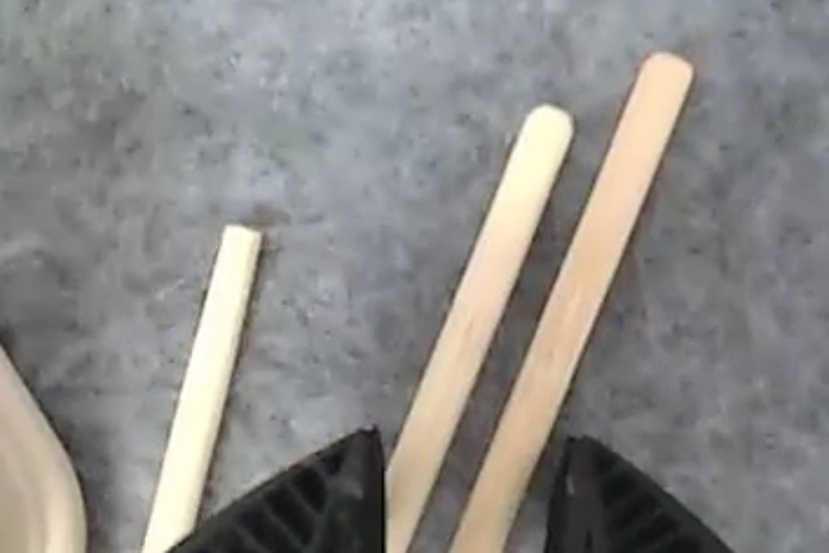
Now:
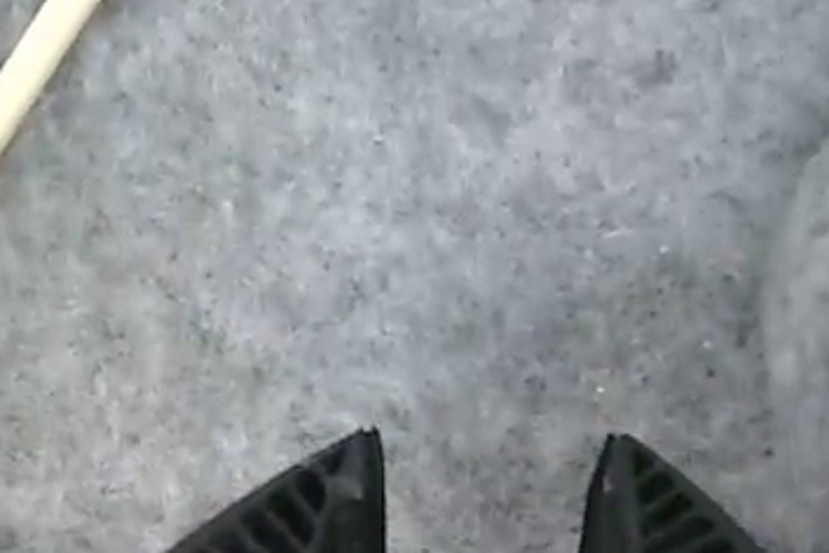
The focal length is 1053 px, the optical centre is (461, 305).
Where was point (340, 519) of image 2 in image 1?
on the gripper
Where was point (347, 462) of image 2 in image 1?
on the gripper
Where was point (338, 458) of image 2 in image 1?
on the gripper
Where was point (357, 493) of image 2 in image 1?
on the gripper
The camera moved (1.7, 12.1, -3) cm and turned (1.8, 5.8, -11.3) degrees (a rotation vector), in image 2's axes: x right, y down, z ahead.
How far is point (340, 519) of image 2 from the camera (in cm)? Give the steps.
Same point in image 1: it moves with the camera, so can't triangulate
Depth: about 11.5 cm
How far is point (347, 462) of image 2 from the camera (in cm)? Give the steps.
Same point in image 1: it moves with the camera, so can't triangulate
Depth: about 12.1 cm
